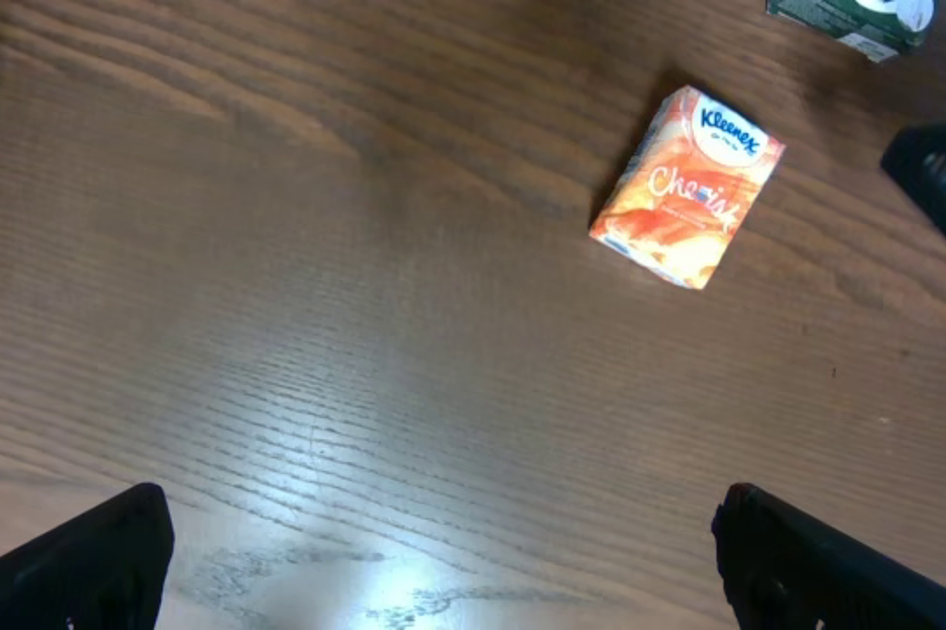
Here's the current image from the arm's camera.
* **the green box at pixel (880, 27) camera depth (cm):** 24.9
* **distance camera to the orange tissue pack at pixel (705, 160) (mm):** 240
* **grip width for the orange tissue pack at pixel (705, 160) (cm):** 5.3
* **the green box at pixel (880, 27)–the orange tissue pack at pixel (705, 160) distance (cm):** 10.3
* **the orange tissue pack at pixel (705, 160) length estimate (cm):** 7.5
